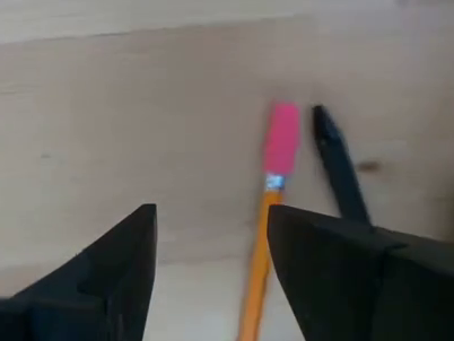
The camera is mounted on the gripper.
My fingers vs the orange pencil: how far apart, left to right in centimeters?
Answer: right by 2.6 centimeters
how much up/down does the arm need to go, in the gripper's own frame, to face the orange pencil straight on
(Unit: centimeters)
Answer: up by 1.7 centimeters
